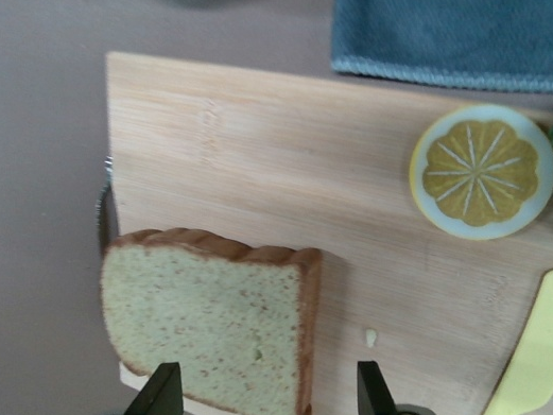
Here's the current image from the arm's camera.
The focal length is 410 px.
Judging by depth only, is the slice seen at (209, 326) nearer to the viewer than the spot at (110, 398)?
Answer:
Yes.
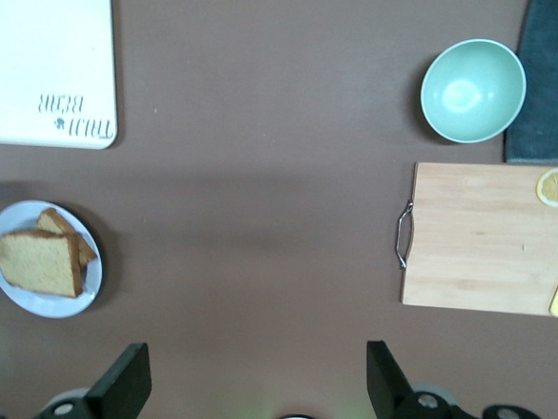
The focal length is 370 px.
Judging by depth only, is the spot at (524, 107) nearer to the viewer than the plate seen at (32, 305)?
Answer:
Yes.
